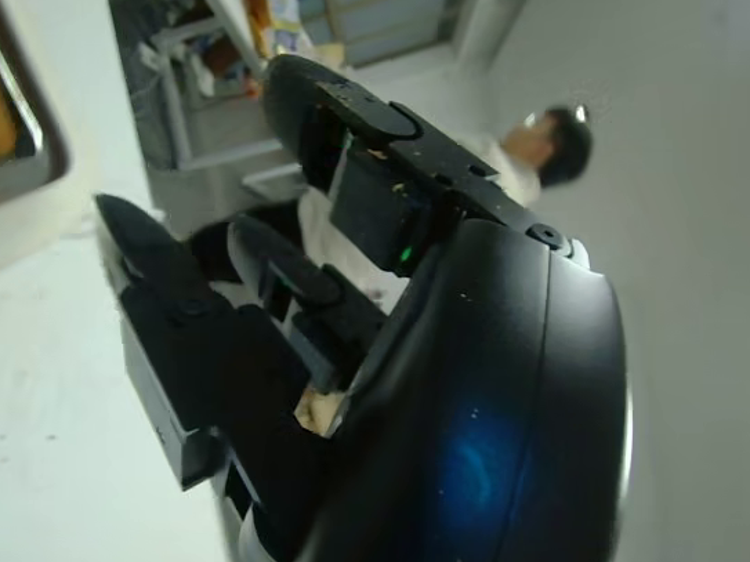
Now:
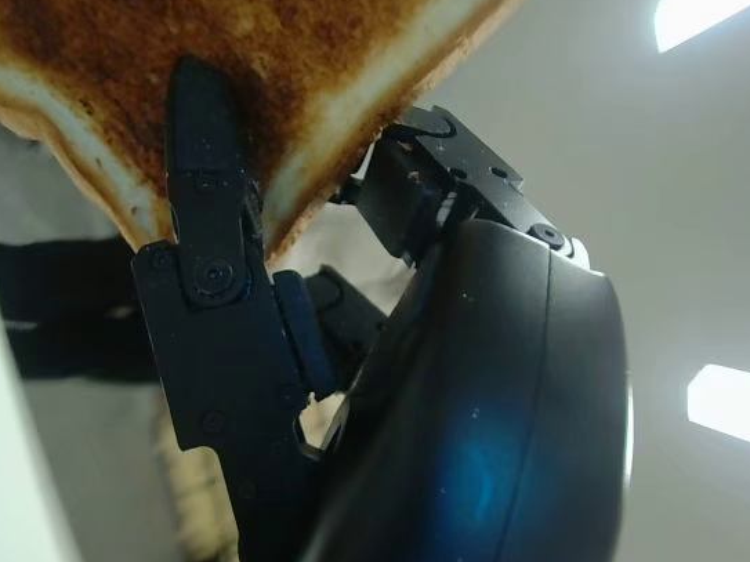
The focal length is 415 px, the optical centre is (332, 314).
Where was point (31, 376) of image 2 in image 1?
hidden
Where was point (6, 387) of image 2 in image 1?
hidden
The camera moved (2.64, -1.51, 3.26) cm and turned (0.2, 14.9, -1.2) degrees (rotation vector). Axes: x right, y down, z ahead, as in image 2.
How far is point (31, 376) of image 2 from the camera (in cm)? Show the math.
Same point in image 1: hidden, so can't triangulate
Depth by eye ≈ 49.4 cm
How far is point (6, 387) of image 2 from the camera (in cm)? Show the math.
Same point in image 1: hidden, so can't triangulate
Depth by eye ≈ 45.0 cm
